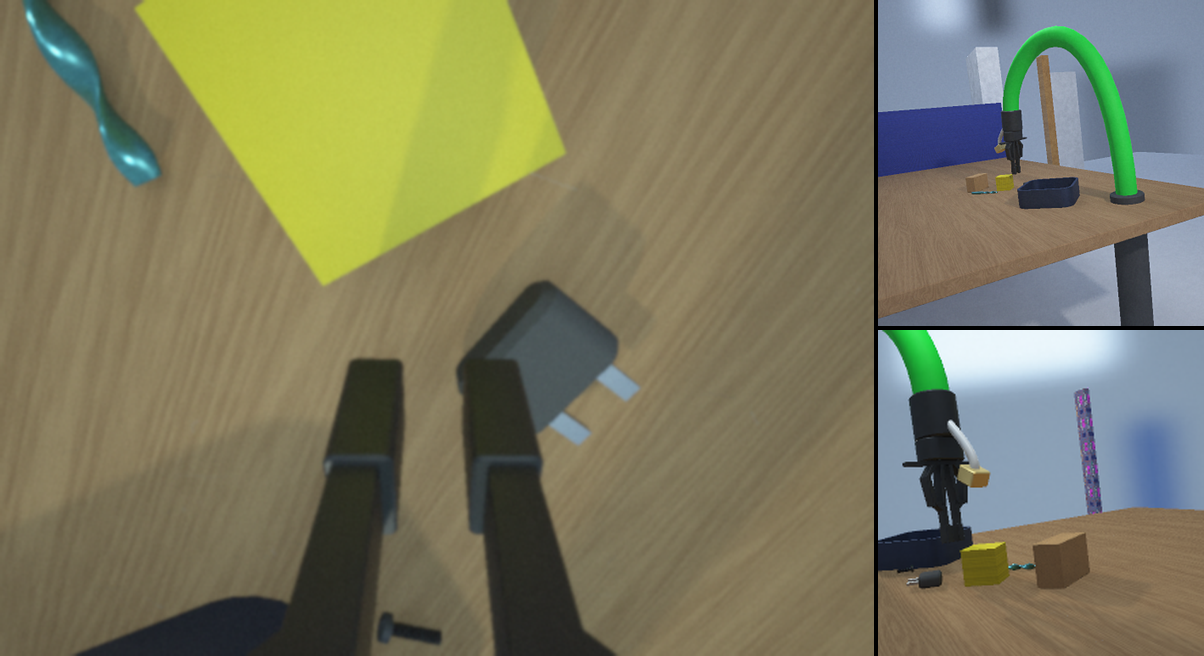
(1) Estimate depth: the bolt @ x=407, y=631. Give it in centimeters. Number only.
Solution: 20.6
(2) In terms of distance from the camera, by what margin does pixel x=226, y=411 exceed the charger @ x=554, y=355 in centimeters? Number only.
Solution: 2.2
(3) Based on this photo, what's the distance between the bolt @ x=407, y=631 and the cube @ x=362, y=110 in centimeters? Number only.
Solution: 20.6
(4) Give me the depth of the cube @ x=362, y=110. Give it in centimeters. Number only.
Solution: 8.2
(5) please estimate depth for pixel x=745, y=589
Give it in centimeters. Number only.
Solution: 22.0
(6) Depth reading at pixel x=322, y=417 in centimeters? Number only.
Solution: 16.7
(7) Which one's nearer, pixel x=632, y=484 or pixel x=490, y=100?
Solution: pixel x=490, y=100
